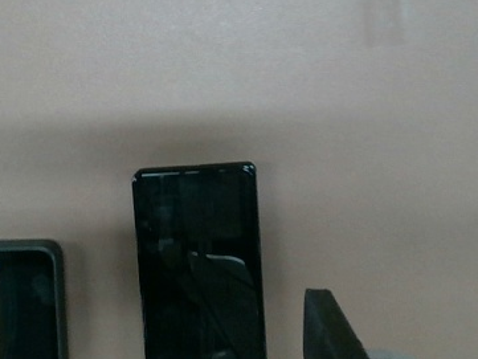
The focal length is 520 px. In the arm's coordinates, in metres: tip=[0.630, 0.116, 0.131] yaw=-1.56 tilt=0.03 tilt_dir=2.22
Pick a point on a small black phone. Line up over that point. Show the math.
Small black phone: at (24, 266)
Going straight down, the gripper lands at: (172, 194)
Error right in the picture ≈ -0.086 m
Error up in the picture ≈ -0.043 m
Picture right, in the arm's axes = (cos(yaw), sin(yaw)) = (cos(-1.56), sin(-1.56)) = (0.011, -1.000)
Picture up, in the arm's axes = (-sin(yaw), cos(yaw)) = (1.000, 0.011)
Move = error right × picture right + error up × picture up = -0.086 × (0.011, -1.000) + (-0.043) × (1.000, 0.011) = (-0.044, 0.086) m
Goal = tip + move = (0.630, 0.116) + (-0.044, 0.086) = (0.586, 0.202) m
Length of the move = √((-0.044)² + 0.086²) = 0.097 m
Already lined up (within 0.02 m)? 0.097 ≥ 0.02, so no
